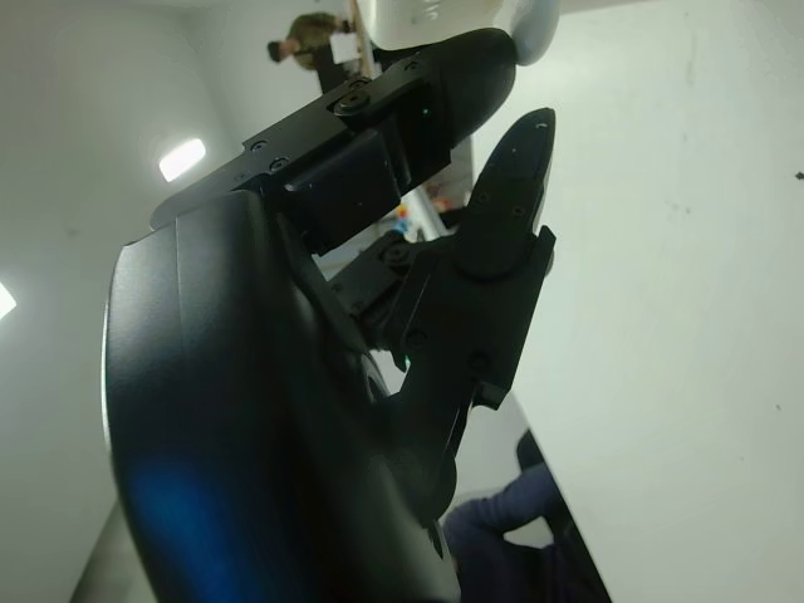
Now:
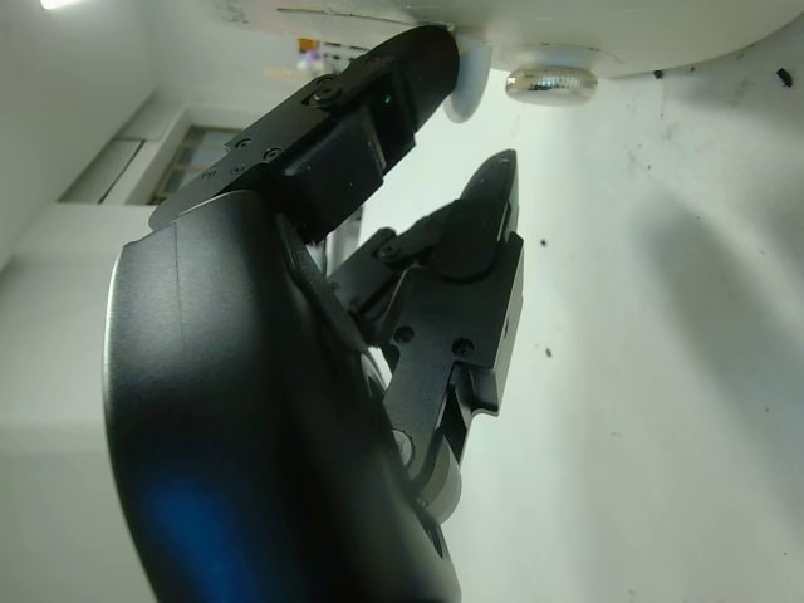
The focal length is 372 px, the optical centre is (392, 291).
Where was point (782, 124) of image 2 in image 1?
out of view
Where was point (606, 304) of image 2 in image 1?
out of view
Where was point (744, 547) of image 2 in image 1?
out of view
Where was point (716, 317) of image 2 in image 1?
out of view
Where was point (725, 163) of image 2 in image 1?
out of view
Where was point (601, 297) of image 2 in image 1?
out of view
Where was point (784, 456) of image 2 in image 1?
out of view
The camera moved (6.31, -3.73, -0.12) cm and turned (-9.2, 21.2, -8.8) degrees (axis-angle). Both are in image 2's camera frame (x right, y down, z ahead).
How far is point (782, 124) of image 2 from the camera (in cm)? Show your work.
In image 1: out of view, so can't triangulate
Estimated depth ≈ 9.4 cm
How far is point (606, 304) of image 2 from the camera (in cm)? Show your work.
In image 1: out of view, so can't triangulate
Estimated depth ≈ 15.1 cm
